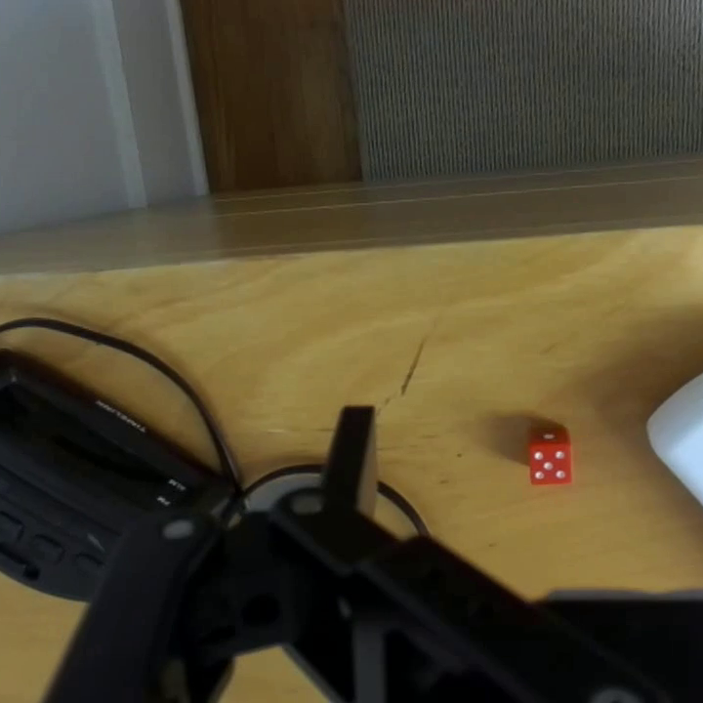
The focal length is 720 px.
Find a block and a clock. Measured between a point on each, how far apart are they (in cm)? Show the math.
Block: at (550, 459), depth ≈ 25.1 cm
Clock: at (62, 478), depth ≈ 23.8 cm
Gap in the image plane ≈ 16.4 cm
Depth gap = 25.1 − 23.8 = 1.3 cm
Distance = √(gap in the image plane² + depth gap²) = √(16.4² + 1.3²) = 16.5 cm
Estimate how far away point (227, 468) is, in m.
0.275
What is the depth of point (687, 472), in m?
0.232
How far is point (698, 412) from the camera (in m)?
0.230
